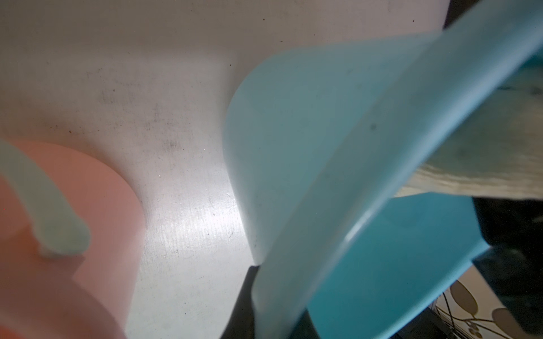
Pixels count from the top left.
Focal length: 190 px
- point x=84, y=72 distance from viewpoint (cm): 18
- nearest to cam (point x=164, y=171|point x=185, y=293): point x=164, y=171
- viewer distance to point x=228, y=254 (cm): 28
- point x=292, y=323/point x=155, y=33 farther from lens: point x=155, y=33
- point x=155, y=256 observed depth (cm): 25
